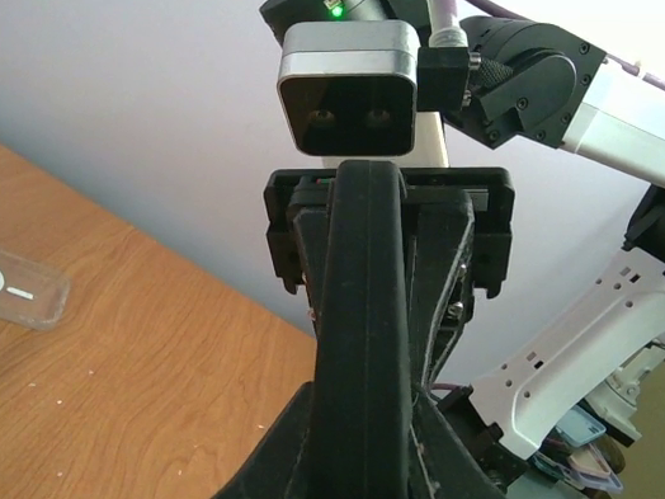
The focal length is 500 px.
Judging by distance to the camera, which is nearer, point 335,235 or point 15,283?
point 335,235

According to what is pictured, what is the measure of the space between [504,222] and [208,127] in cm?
53.9

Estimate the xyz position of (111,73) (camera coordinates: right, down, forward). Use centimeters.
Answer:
(-28.5, -22.8, 63.9)

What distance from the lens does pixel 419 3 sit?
23.0 centimetres

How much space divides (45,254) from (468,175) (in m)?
0.46

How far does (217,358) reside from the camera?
53.8cm

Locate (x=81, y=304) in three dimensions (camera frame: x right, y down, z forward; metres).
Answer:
(-0.236, 0.051, 0.477)

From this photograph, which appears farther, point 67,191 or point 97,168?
point 97,168

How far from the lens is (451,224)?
0.571ft

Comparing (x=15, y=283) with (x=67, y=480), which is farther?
(x=15, y=283)

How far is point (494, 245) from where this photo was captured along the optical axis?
0.678 feet

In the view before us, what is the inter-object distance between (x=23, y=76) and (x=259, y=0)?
0.32 metres

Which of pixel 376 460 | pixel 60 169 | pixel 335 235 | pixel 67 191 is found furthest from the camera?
pixel 60 169

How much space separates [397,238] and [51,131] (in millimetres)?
707

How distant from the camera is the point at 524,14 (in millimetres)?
595

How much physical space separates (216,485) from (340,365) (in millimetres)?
384

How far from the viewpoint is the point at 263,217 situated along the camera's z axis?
70.1 cm

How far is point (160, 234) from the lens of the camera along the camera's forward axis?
70.9 cm

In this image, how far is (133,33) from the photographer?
62.4 cm

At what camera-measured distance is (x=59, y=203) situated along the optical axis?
1.945 ft

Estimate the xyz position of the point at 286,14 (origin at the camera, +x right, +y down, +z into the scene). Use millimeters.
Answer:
(-21, -107, 224)

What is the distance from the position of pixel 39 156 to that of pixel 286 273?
0.59 m

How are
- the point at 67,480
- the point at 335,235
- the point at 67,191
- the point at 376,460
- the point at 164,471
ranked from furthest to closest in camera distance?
1. the point at 67,191
2. the point at 164,471
3. the point at 67,480
4. the point at 335,235
5. the point at 376,460
